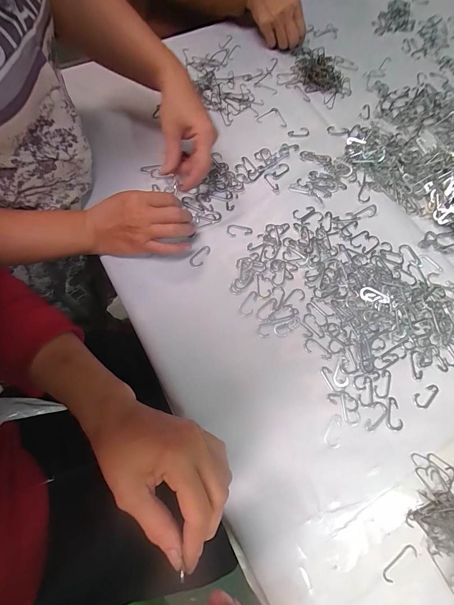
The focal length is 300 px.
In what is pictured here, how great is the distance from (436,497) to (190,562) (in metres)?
0.281

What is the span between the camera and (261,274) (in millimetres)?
406

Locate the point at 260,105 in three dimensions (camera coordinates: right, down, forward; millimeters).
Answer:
(57, -341, 518)

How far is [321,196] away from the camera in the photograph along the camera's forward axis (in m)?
0.456

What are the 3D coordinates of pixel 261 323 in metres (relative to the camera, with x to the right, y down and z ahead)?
(0.045, 0.027, 0.386)

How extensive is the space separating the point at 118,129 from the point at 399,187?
0.460 m

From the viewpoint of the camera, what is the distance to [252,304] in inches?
15.46

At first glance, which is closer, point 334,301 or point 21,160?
point 21,160

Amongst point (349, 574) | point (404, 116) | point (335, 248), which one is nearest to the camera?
point (349, 574)

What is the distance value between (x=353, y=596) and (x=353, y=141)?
0.587m

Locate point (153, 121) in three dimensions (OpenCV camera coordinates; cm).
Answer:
(-11.8, -28.9, 48.1)

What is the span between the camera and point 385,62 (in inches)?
22.54

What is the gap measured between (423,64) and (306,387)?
26.02 inches

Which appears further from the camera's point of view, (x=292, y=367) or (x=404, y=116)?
(x=404, y=116)

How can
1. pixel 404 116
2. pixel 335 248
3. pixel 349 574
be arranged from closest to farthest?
1. pixel 349 574
2. pixel 335 248
3. pixel 404 116

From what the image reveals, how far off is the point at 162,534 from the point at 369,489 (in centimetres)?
23.7

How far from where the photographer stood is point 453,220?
1.423 feet

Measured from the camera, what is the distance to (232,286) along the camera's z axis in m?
0.400

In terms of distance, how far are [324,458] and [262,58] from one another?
0.652m

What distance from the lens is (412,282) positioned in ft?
1.356

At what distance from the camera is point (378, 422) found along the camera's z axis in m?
0.350

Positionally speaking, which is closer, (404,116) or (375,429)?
(375,429)

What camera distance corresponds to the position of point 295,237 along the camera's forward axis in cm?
43.0
